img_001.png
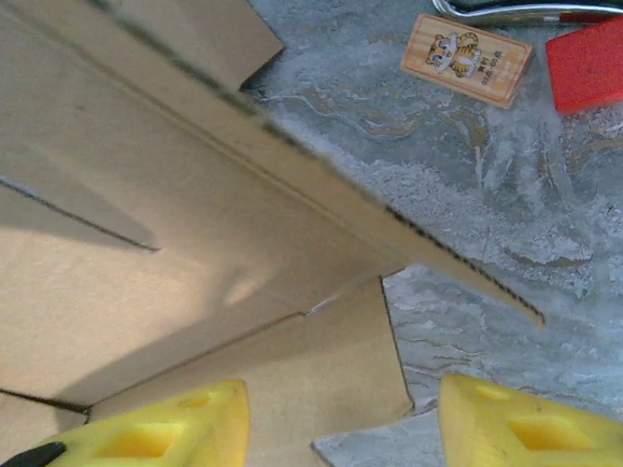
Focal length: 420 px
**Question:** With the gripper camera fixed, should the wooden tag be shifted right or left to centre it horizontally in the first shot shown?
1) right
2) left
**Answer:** 2

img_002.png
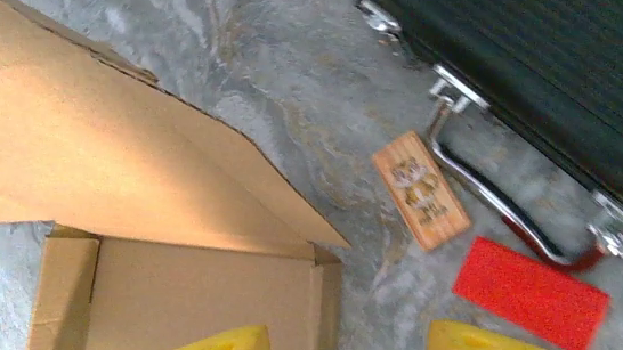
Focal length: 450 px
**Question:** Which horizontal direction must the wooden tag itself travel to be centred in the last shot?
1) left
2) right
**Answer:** 1

